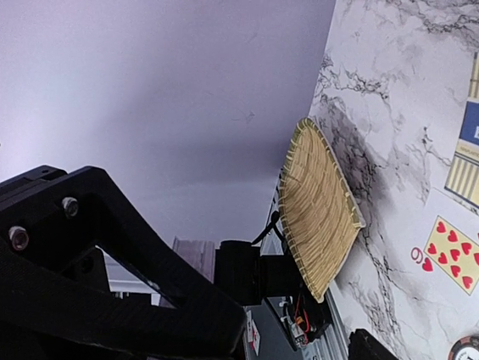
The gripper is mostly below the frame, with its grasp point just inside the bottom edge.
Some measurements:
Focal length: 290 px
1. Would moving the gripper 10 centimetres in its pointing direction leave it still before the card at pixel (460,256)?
No.
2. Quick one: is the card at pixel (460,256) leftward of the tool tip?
No.
